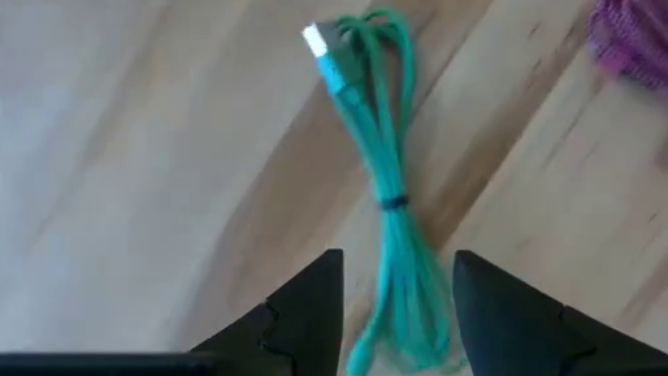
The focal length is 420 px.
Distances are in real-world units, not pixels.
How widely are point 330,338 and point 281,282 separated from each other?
0.110 metres

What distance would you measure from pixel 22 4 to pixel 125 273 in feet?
0.404

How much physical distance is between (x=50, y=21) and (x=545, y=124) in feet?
0.725

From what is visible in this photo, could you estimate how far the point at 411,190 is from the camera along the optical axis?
18.8 cm

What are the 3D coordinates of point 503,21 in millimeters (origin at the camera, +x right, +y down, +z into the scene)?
(75, -73, 183)

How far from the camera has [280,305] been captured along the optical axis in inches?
2.89

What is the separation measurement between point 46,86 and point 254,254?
0.116 m

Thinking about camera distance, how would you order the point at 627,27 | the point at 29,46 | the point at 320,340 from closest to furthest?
the point at 320,340
the point at 627,27
the point at 29,46

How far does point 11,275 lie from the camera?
195 mm

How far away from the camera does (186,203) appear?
191mm

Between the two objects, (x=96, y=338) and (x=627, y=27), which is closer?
(x=627, y=27)

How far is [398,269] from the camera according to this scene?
181 millimetres

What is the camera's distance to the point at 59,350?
196mm

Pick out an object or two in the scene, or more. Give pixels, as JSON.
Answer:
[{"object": "green bundled USB cable", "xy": [387, 210]}]

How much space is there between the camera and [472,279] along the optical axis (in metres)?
0.084

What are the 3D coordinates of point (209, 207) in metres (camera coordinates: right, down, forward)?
(-0.055, 0.009, 0.191)

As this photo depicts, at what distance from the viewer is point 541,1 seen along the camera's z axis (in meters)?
0.182

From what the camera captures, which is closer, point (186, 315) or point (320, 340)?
point (320, 340)
